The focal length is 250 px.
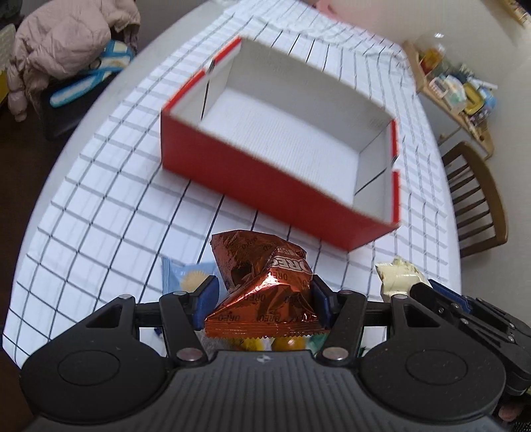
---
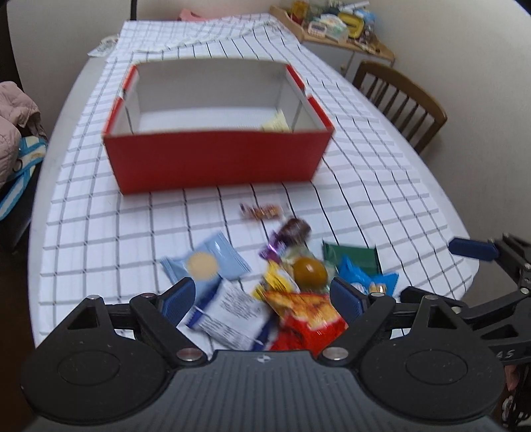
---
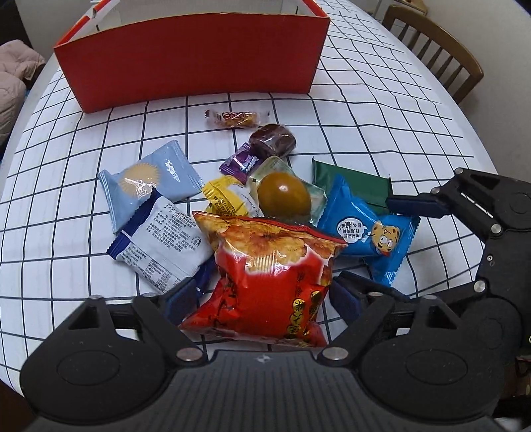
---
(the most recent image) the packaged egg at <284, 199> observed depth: 185 millimetres
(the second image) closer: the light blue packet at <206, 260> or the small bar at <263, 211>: the light blue packet
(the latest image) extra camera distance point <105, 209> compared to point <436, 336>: 137 millimetres
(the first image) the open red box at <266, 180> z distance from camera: 249 millimetres
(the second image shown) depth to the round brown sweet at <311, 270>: 273 millimetres
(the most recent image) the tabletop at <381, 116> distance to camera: 276 millimetres
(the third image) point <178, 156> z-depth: 216 millimetres
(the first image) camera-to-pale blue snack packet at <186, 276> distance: 252 millimetres
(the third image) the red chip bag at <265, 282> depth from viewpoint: 121 millimetres
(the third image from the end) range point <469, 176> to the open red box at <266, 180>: 1049 millimetres
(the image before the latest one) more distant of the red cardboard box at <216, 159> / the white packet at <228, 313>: the red cardboard box
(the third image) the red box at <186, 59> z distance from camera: 202 millimetres
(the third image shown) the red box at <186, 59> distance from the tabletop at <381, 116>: 243 millimetres
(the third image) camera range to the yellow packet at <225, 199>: 164 millimetres
